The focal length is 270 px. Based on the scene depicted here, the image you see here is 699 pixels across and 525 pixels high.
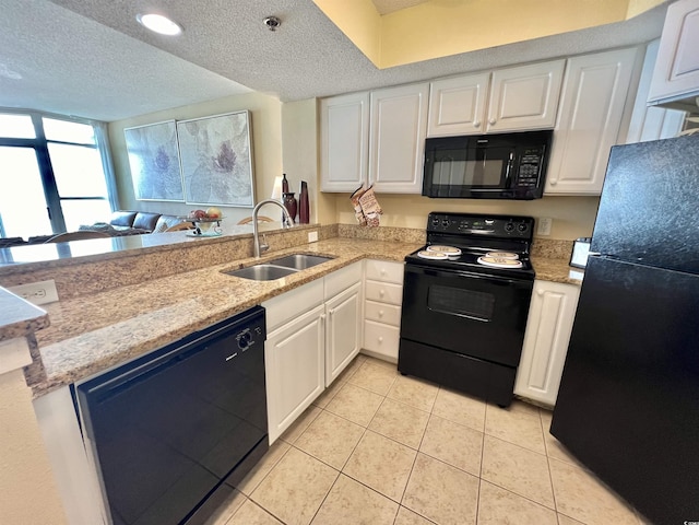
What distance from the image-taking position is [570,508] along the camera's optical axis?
1212 millimetres

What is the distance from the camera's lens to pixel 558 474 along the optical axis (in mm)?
1366

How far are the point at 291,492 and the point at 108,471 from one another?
0.80 metres

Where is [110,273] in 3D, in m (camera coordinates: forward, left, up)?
(1.22, 1.07, -0.05)

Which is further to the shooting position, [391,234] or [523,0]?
[391,234]

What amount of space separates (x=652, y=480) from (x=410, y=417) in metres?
1.04

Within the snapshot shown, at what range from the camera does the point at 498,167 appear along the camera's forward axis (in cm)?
179

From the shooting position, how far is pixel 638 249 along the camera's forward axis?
1.10m

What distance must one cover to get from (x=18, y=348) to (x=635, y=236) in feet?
6.13

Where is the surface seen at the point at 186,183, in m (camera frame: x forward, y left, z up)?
(4.12, 2.46, 1.19)

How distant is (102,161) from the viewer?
5.18 meters

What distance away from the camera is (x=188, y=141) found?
393 centimetres

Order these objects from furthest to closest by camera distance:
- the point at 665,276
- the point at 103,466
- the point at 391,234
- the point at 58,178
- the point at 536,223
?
the point at 58,178 > the point at 391,234 > the point at 536,223 > the point at 665,276 > the point at 103,466

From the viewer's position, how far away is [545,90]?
1.67 meters

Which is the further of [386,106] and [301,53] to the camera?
[386,106]

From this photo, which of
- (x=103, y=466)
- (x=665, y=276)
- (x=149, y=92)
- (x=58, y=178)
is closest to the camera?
(x=103, y=466)

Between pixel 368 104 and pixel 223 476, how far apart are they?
248 centimetres

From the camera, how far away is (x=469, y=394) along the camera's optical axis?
74.4 inches

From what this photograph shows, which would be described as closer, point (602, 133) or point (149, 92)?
point (602, 133)

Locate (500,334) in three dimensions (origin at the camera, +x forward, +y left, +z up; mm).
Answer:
(1688, -933, -441)

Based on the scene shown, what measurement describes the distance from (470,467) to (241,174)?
3.65 meters

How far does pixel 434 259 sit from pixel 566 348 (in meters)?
0.89

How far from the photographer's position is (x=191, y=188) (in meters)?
4.10
